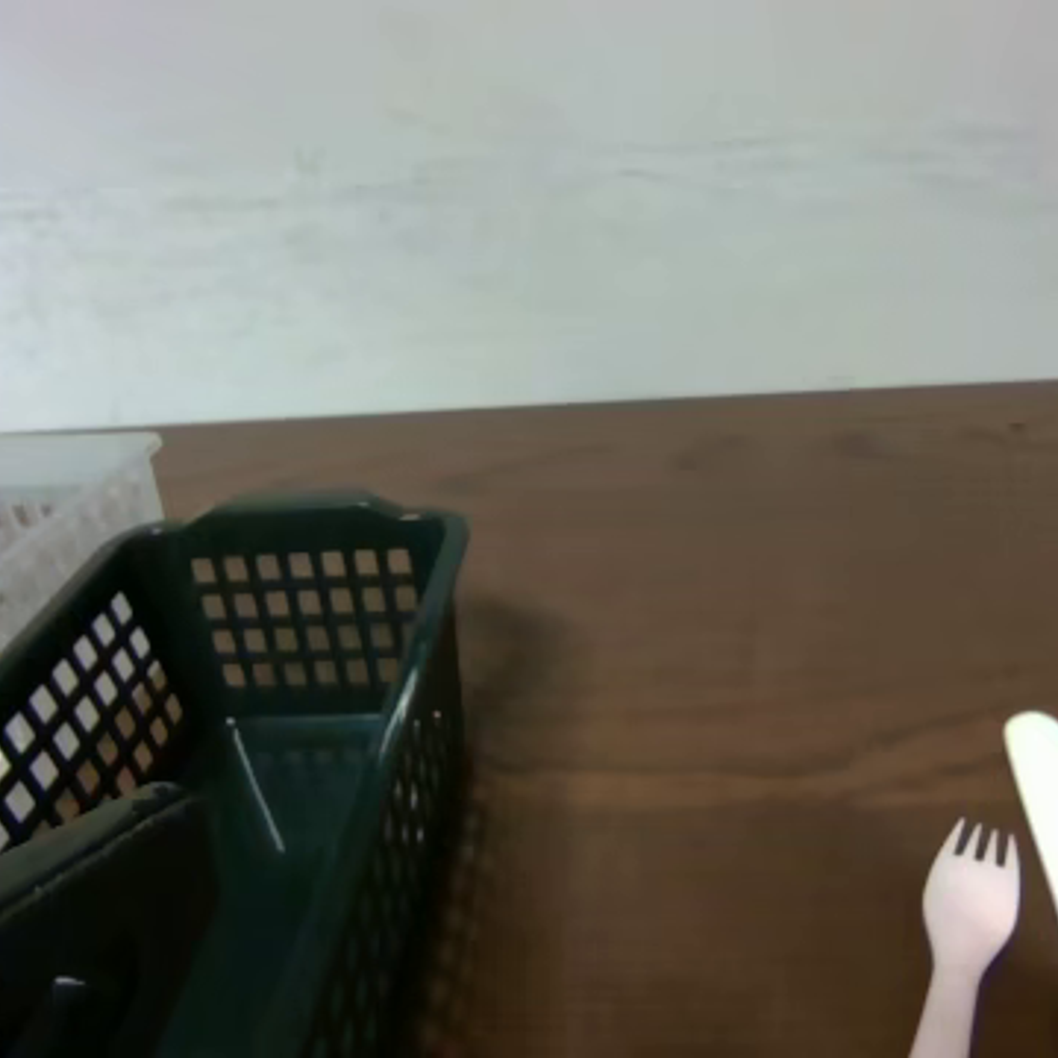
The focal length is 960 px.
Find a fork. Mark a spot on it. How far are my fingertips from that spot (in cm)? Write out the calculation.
Where the fingertips would meet: at (650, 875), depth ≈ 9.5 cm
Fork: at (971, 891), depth ≈ 27.5 cm
Forward = object depth - fingertip depth = 27.5 - 9.5 = 18.0 cm
Right of the fingertips ≈ 9.3 cm
Down from the fingertips ≈ 7.2 cm
Total distance = √(forward² + right² + down²) = √(18.0² + 9.3² + 7.2²) = 21.5 cm
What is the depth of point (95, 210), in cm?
55.1
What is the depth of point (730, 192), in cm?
54.7
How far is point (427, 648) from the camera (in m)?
0.271
